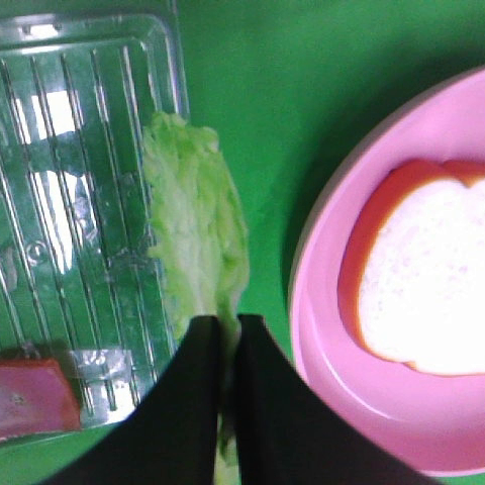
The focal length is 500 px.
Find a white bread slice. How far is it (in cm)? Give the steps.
Pixel: (446, 285)
Edge pixels: (437, 373), (469, 163)
Size in pixels = √((469 − 437)² + (373 − 163)²) = 212 px
Real size ≈ 10.1 cm
Depth = focal length × real size / size in pixels = 500 × 10.1 / 212 = 23.8 cm
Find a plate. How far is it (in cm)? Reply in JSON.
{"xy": [466, 424], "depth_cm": 27.1}
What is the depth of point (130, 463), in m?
0.06
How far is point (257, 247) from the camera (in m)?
0.23
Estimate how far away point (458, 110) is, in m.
0.21
